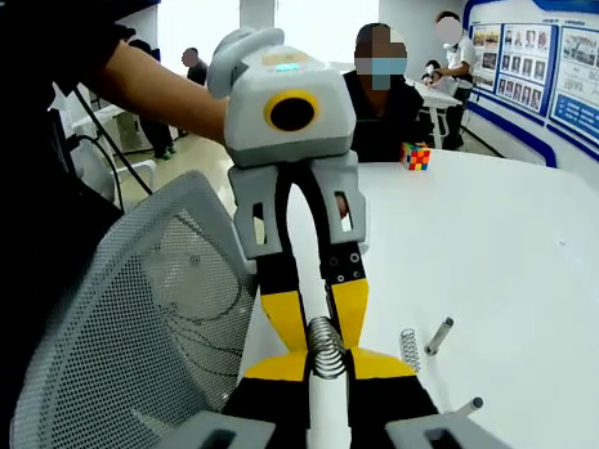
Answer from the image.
What's the distance to pixel (378, 13) from the camera position?
336.5 cm
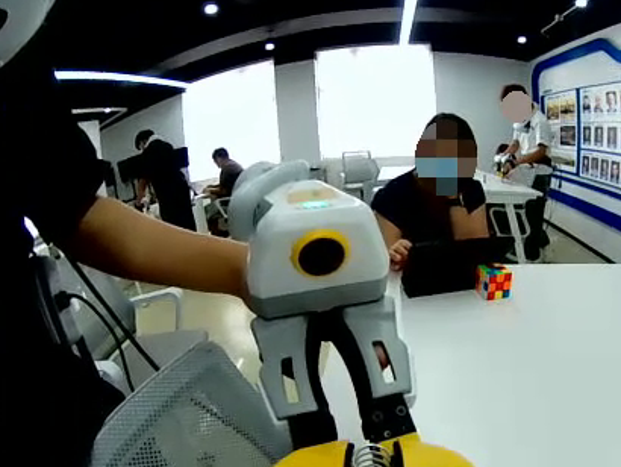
What's the distance to pixel (564, 361) from the camera position?
33.1 cm
